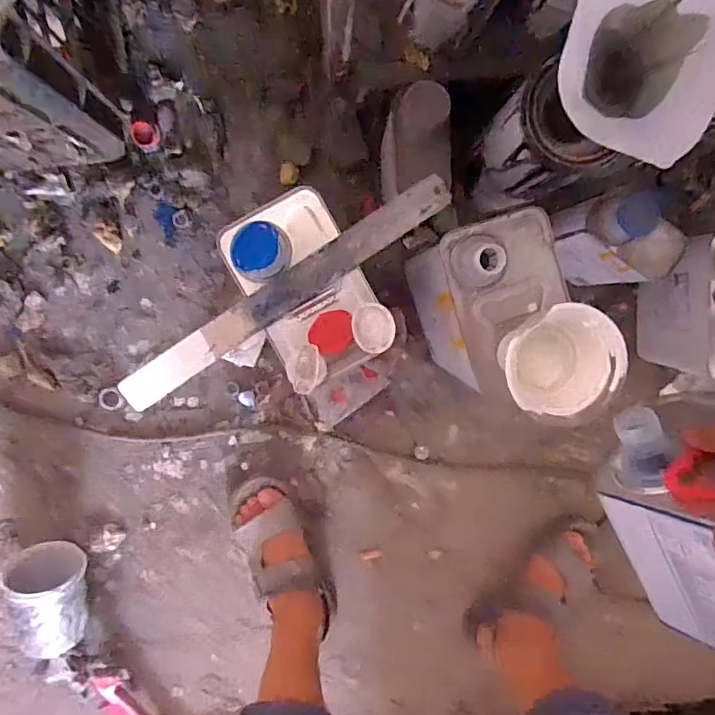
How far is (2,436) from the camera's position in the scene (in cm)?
72.7

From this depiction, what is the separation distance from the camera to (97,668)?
730mm

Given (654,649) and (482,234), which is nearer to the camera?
(482,234)

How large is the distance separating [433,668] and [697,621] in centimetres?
60.4

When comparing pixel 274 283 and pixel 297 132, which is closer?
pixel 274 283

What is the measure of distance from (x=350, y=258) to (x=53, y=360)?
499mm

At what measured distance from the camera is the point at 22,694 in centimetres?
77.6

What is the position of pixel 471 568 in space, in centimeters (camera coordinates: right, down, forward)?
(18.1, 33.3, 81.0)

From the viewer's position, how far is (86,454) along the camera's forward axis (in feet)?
2.465

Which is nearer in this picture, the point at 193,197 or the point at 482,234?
the point at 482,234

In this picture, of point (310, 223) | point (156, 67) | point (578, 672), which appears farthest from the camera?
point (578, 672)

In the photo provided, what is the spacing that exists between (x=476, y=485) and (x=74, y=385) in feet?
1.992

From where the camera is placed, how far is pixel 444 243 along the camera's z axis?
0.478m

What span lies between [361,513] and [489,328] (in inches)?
16.89

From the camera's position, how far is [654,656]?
707mm

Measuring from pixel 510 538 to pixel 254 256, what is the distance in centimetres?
60.7

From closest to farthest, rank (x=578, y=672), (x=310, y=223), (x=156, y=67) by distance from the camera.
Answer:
(x=310, y=223) → (x=156, y=67) → (x=578, y=672)

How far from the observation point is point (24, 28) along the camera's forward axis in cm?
42.5

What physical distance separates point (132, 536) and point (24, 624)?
0.523 ft

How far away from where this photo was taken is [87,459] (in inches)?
29.71

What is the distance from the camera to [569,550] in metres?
0.768

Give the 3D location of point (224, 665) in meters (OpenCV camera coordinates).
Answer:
(-0.206, 0.477, 0.794)

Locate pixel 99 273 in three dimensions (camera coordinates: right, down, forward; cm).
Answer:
(-36.1, -11.7, 71.6)
